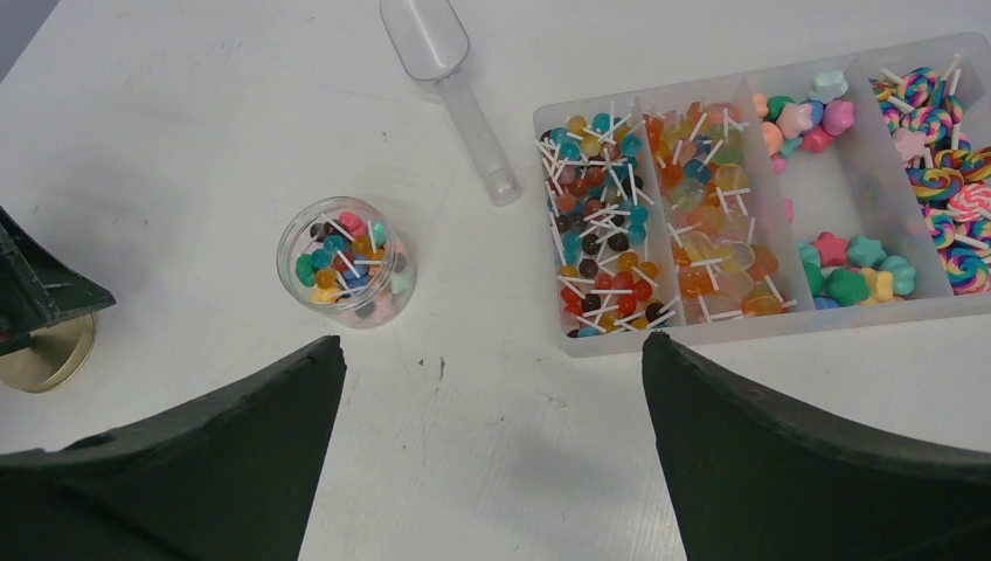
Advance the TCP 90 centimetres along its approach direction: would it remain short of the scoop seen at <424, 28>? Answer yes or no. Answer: no
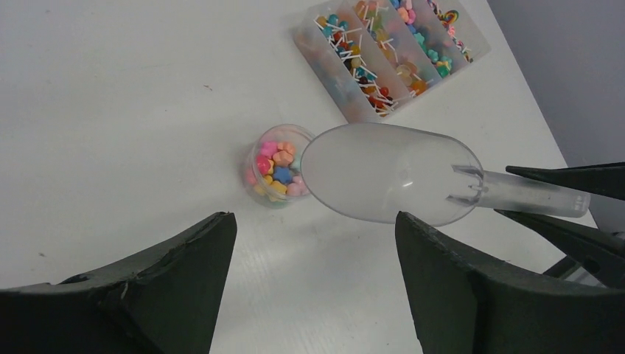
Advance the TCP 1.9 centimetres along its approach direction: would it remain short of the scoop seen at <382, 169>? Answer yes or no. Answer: yes
